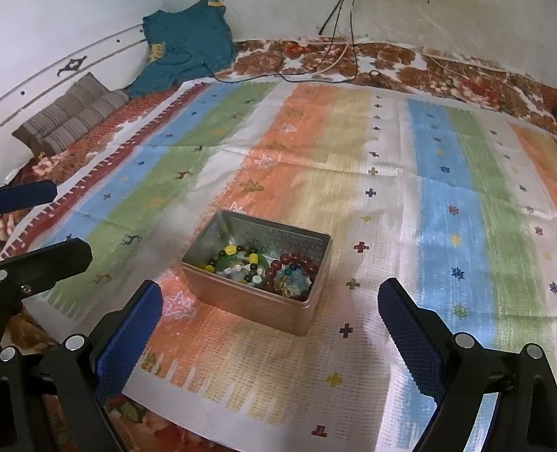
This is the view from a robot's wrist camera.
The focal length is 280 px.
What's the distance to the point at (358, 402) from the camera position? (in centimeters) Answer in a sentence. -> The camera is separated from the point at (358, 402) by 21.6 centimeters.
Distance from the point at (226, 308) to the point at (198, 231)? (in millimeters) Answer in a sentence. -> The vector from the point at (198, 231) to the point at (226, 308) has a length of 129 millimeters.
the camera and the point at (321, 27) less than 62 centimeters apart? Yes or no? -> No
